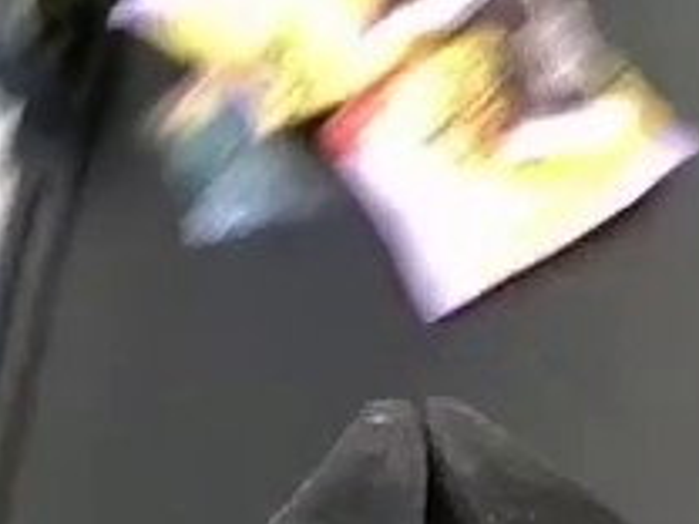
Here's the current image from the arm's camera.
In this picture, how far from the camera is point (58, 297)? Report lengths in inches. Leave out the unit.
12.8

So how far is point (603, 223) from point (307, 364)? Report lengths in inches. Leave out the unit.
3.7

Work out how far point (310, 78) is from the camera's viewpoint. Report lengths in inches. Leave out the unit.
12.7

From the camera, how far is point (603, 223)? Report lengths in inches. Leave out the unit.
12.3

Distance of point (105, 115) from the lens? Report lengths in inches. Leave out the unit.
13.6

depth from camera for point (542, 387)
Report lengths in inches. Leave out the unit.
11.8

